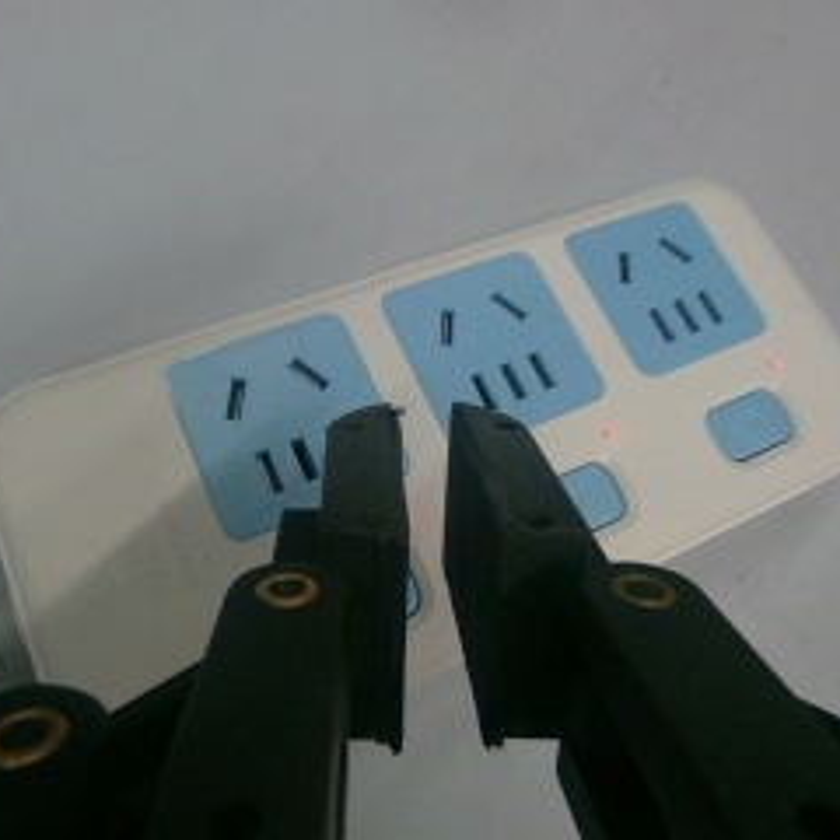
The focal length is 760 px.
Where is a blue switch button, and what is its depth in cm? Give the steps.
Position in the image: (754, 428)
Edges: (739, 400), (764, 450)
Apparent size = sqrt((764 - 739)^2 + (450 - 400)^2) = 56 px
Real size: about 1.1 cm
Distance from the camera = focal length * real size / apparent size = 760 * 1.1 / 56 = 14.9 cm
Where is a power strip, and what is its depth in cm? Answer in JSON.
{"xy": [624, 323], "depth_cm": 15.1}
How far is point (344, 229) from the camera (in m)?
0.187
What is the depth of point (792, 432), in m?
0.149
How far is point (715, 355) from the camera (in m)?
0.152
